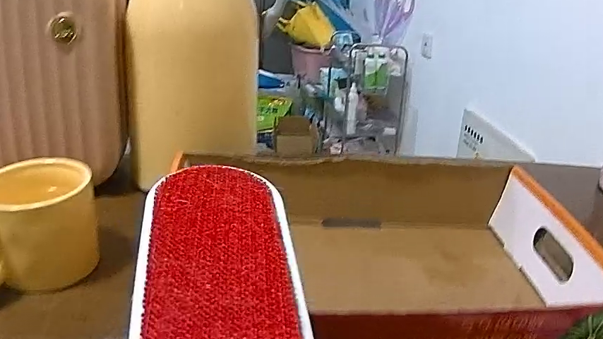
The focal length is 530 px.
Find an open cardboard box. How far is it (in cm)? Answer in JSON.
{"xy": [458, 179], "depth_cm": 46.8}
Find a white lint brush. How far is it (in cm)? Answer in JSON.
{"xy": [222, 292], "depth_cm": 14.9}
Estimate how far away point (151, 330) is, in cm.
13.6
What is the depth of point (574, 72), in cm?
95.8
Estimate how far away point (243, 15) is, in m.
0.492
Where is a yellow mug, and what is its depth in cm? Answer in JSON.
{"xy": [42, 232], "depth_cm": 37.3}
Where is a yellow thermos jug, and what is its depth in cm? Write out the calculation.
Pixel: (193, 52)
Endpoints: (126, 36), (259, 49)
Size in pixels = √((259 - 126)² + (49 - 36)²) = 134 px
Real size ≈ 13.4 cm
Distance from the camera = focal length × real size / size in pixels = 530 × 13.4 / 134 = 53.0 cm
